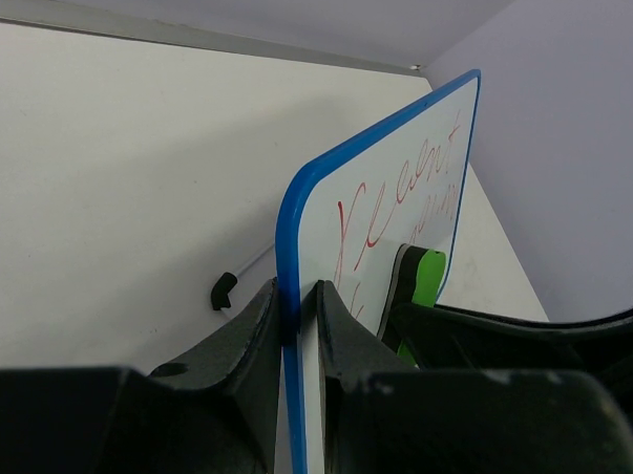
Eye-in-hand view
Looking at this photo, what's the depth of the spot at pixel (418,78)? Answer: about 677 millimeters
Where along the depth axis is the spot at pixel (292,52), counting from the camera? Answer: about 465 millimeters
Where along the depth axis is the spot at pixel (328,215), counting from the camera? Answer: about 139 millimeters
